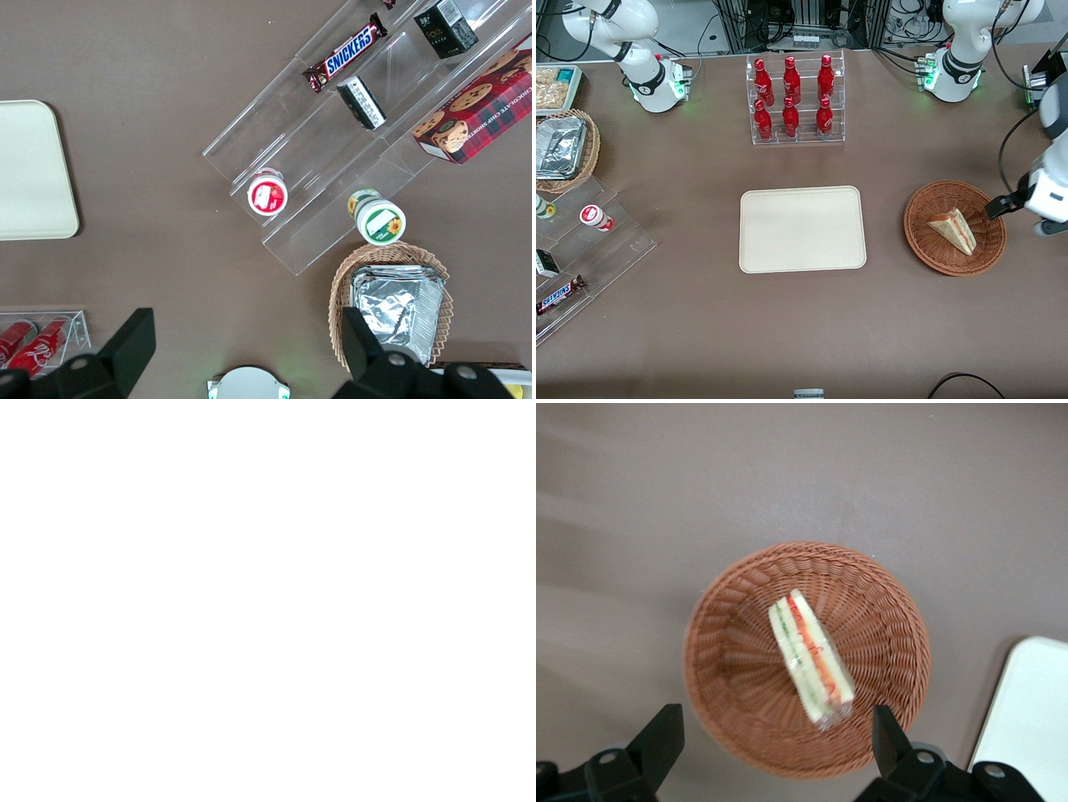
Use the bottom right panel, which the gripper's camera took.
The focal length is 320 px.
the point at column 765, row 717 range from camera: 436 mm
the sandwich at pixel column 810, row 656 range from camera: 336 mm
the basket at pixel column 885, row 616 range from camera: 403 mm
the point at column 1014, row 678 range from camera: 431 mm
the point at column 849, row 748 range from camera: 412 mm
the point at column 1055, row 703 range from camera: 435 mm
